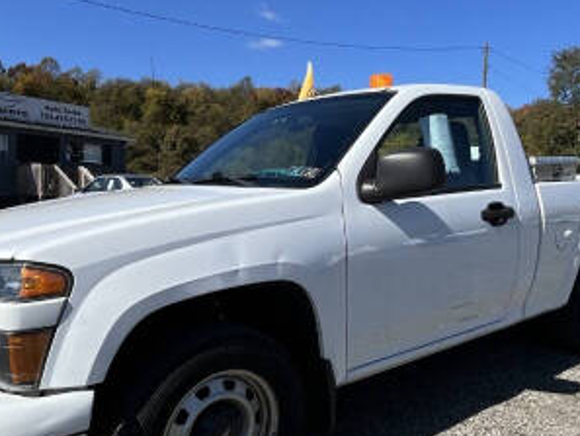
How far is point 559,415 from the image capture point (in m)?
3.29

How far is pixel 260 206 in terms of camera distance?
7.62ft

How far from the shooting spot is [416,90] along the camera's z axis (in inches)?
123

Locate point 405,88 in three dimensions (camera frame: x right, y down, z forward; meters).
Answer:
(0.61, -0.69, 3.12)

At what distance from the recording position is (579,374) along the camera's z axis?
396 centimetres

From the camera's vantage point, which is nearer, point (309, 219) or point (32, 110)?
point (309, 219)

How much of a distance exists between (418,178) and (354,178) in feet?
0.95

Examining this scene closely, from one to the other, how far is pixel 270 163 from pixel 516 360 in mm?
2533

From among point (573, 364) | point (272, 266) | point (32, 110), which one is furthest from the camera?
point (32, 110)

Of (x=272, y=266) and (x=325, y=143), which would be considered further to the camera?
(x=325, y=143)

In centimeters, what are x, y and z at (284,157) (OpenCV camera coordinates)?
(-3, -31, 303)

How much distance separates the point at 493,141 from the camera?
11.4 feet

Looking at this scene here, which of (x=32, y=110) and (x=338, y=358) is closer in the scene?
(x=338, y=358)

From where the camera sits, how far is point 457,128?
3.38 metres

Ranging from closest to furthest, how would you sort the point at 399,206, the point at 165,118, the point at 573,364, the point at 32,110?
1. the point at 399,206
2. the point at 573,364
3. the point at 32,110
4. the point at 165,118

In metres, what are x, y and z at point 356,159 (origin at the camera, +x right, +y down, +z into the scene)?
(0.31, -0.27, 2.67)

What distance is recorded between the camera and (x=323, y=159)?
9.12 feet

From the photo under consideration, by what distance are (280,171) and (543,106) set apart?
56316 mm

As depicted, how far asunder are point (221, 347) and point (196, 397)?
0.24 meters

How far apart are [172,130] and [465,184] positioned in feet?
158

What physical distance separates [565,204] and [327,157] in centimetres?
188

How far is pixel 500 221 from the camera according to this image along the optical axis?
10.5 ft

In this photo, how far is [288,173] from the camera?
2.80 meters
